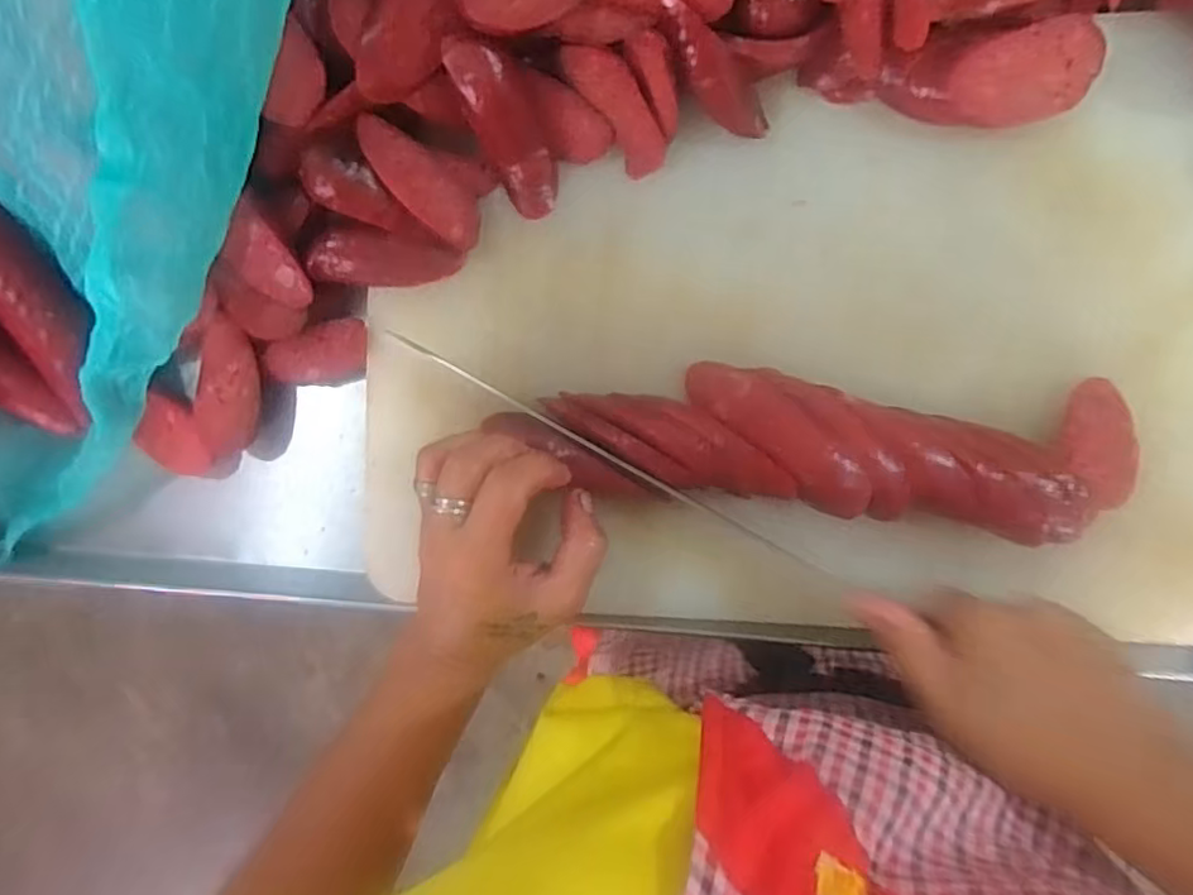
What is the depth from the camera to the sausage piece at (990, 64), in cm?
34.2
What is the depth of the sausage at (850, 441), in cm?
34.5
